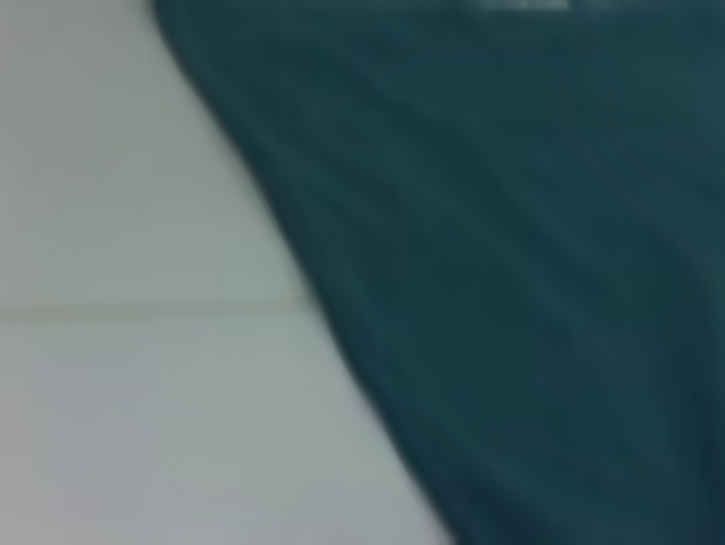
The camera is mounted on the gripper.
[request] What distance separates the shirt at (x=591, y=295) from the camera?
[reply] 17.4 inches.
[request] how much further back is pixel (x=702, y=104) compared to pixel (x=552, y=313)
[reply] 7.3 inches.
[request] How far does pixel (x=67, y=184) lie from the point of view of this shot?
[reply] 17.1 inches.
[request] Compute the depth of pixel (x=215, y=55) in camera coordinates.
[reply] 21.6 inches.
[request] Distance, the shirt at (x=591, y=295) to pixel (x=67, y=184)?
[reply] 7.7 inches.
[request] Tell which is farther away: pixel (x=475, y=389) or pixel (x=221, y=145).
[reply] Pixel (x=221, y=145).
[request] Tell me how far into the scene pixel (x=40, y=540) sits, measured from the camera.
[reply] 11.7 inches.
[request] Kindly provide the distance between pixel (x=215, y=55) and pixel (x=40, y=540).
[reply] 11.9 inches.
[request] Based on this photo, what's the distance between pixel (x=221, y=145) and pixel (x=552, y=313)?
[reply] 6.0 inches.
